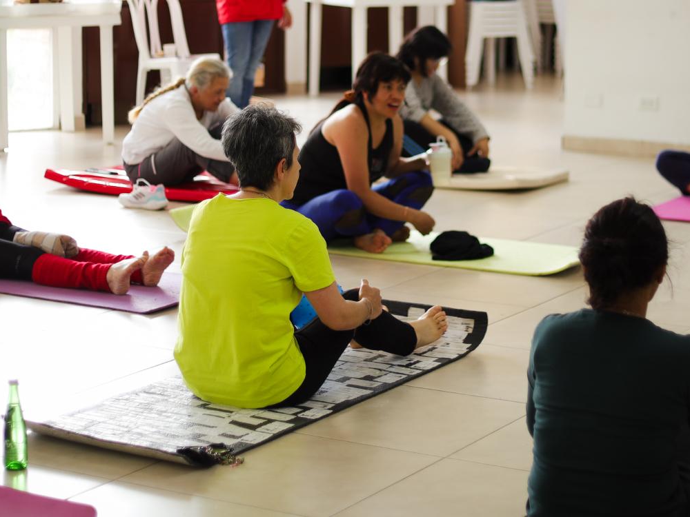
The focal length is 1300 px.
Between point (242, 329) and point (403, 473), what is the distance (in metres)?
0.52

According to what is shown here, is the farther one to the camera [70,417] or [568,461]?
[70,417]

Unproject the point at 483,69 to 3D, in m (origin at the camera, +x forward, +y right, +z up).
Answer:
(13.60, 1.46, 1.99)

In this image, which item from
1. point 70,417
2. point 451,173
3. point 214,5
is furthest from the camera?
point 214,5

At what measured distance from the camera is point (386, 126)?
16.4ft

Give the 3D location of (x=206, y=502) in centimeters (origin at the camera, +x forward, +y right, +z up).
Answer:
(261, -28, -49)

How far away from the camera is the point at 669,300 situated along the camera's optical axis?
4.31 m

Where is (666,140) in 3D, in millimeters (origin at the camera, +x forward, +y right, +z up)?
(7743, 1936, 713)

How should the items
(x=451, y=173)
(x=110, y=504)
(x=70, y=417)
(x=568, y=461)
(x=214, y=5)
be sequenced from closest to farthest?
(x=568, y=461) → (x=110, y=504) → (x=70, y=417) → (x=451, y=173) → (x=214, y=5)

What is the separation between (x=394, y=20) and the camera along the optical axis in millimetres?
11289

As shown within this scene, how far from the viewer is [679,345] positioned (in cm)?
207

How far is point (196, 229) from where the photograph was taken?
9.96ft

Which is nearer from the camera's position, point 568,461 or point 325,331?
point 568,461

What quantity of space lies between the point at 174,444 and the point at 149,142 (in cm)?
366

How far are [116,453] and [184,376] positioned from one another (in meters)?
0.33

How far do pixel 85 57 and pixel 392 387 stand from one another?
6.51 meters

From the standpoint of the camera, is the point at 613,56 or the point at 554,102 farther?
the point at 554,102

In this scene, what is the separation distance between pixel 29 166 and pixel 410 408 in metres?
4.66

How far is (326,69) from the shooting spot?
12.0 metres

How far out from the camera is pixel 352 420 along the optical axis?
3111 mm

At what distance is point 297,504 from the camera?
2.59m

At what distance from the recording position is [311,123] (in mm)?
9313

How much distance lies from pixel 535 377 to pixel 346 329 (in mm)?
988
